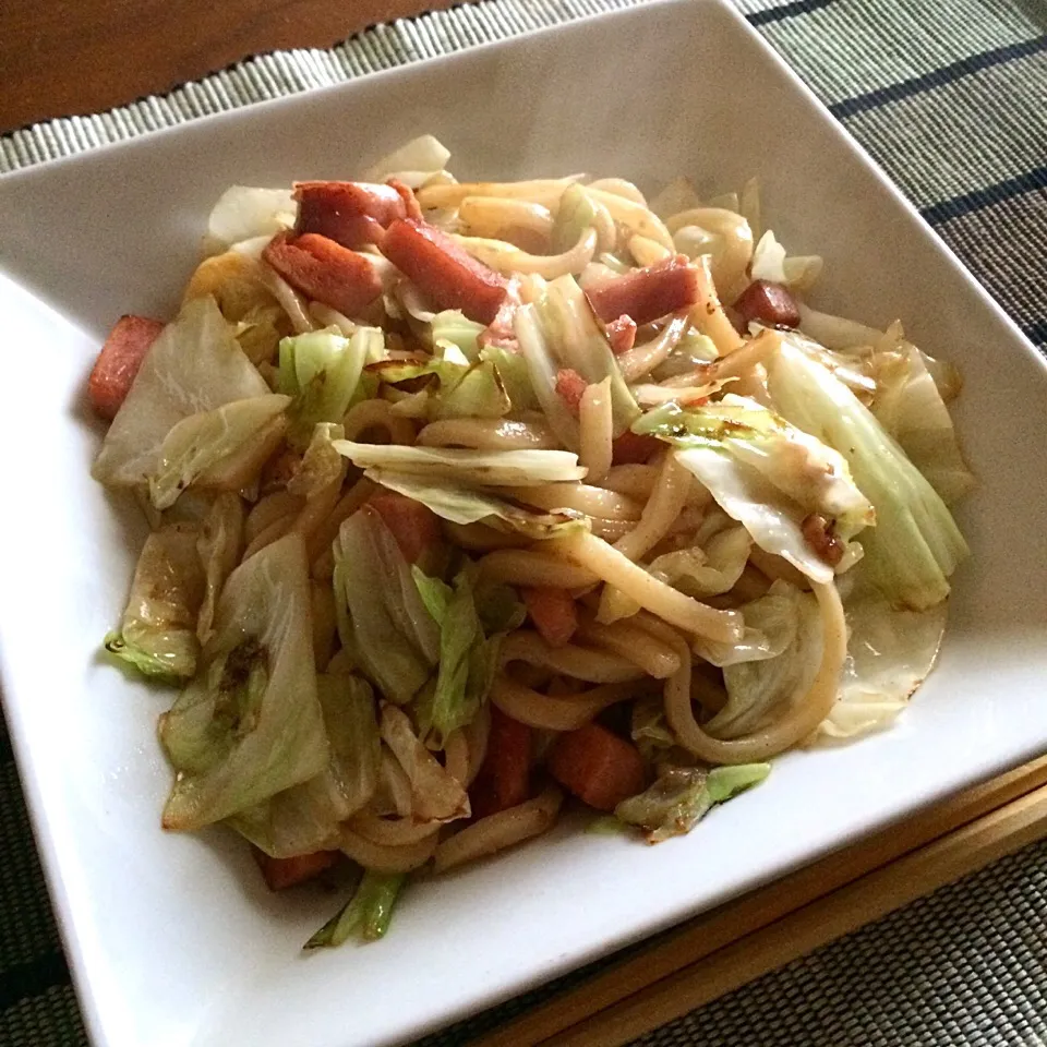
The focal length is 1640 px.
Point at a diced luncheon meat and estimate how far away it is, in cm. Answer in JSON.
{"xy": [444, 269], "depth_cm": 33.1}
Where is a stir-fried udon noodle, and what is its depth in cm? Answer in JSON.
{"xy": [515, 516], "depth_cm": 29.4}
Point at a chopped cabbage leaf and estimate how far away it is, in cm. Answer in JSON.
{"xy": [248, 696], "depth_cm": 29.4}
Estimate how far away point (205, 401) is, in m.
0.324
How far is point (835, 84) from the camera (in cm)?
42.5
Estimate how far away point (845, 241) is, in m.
0.350
